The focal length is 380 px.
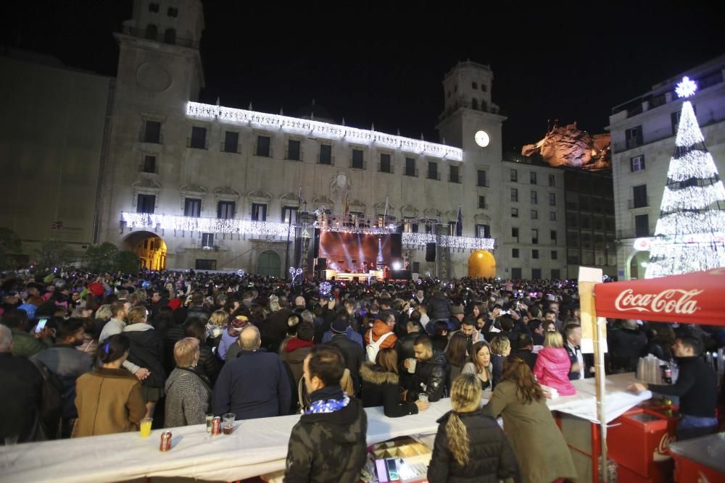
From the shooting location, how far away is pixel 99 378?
11.1 feet

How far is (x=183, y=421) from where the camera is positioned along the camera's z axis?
3.74 m

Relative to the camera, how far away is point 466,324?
19.5 feet

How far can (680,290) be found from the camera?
346 cm

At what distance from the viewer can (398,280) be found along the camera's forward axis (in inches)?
1022

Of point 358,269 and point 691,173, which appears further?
point 358,269

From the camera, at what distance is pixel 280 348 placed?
5.32 m

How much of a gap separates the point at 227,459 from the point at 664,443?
445cm

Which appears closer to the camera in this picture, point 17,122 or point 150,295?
point 150,295

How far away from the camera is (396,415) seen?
3719 millimetres

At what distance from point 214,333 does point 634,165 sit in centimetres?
3648

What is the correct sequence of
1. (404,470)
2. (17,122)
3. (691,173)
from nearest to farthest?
(404,470), (691,173), (17,122)

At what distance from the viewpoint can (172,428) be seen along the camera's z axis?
11.2 feet

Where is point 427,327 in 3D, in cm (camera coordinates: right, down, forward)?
(134, 178, 779)

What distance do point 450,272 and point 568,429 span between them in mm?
31799

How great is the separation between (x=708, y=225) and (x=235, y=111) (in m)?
33.8

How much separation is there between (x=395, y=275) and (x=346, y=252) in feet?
20.6

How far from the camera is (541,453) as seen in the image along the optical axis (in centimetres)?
322

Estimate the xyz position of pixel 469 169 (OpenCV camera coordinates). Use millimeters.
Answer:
(11483, -7785, 40594)

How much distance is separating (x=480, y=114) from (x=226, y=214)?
94.1ft

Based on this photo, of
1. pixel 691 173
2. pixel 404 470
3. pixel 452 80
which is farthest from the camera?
pixel 452 80

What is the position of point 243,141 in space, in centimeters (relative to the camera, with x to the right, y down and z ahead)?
(-1025, -865, 3269)

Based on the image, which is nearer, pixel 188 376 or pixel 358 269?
pixel 188 376
